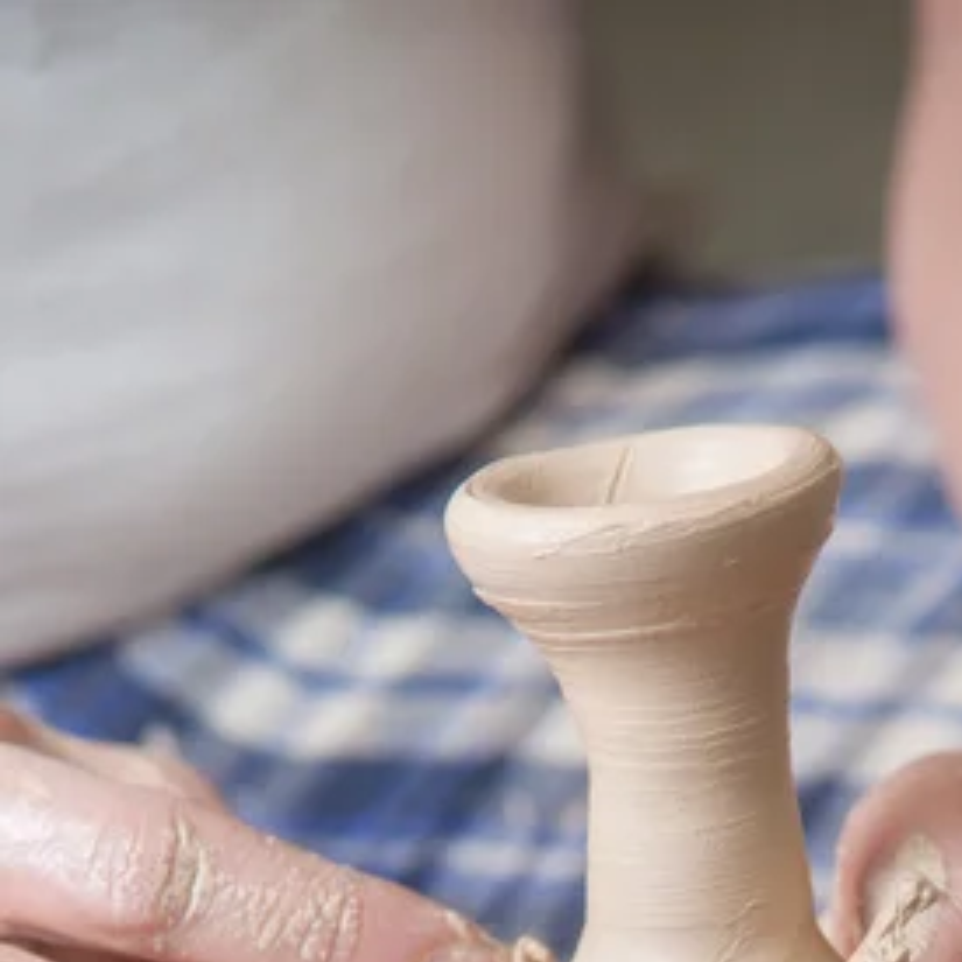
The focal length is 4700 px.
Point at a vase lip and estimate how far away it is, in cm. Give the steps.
Location: (641, 484)
Edges: (449, 512), (837, 456)
Span in the image = √((837 − 449)² + (512 − 456)²) = 392 px
Real span ≈ 5.5 cm
Distance = focal length × real span / span in the image = 4700 × 5.5 / 392 = 65.9 cm
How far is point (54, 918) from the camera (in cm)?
69.7
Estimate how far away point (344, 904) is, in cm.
68.2
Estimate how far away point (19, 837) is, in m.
0.696
